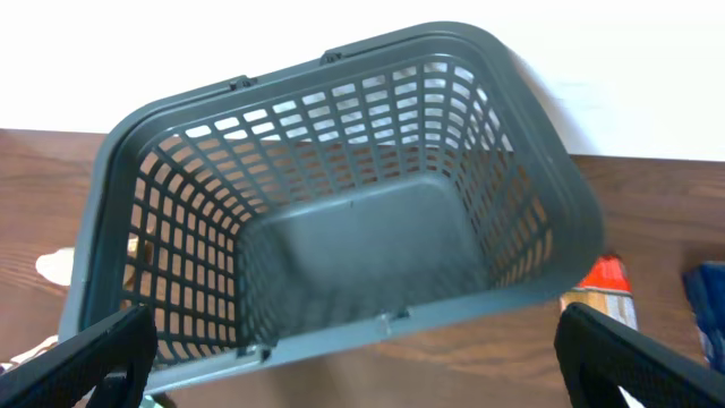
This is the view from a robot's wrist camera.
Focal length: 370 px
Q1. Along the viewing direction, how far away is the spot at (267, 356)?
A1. 26 cm

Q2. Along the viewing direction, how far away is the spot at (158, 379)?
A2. 27 cm

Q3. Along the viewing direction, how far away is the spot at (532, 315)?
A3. 49 cm

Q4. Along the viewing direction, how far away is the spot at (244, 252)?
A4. 58 cm

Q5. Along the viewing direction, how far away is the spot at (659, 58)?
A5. 42 cm

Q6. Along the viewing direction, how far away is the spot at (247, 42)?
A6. 51 cm

